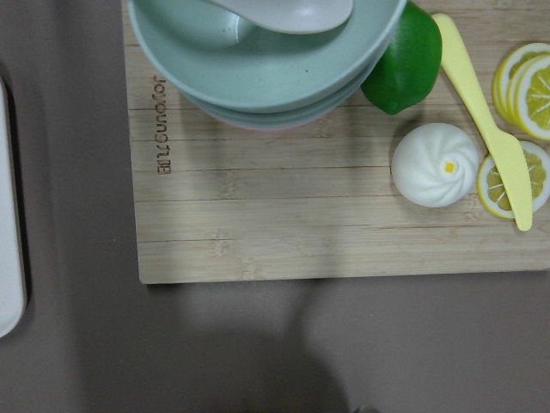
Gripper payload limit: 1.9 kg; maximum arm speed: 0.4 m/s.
How far off is the surface at (340,295) from whoever took this picture?
=> 330 millimetres
Estimate the true distance between the wooden board seen at (302,224) and the surface at (517,40).
=> 211 millimetres
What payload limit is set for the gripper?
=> 1.9 kg
Guess how far the wooden board seen at (302,224) is from the lens.
=> 305 millimetres
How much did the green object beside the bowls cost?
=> The photo can't show what it cost, so I can't tell.
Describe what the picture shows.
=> A wooden board on a dark grey surface holds stacked bowls with a spoon, a green pepper-like item, a white bun, a yellow knife and lemon slices, with part of a white object at the left edge.
i need the depth for the surface at (144,128)
=> 292 millimetres
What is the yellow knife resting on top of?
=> The yellow knife is lying across a lemon slice.
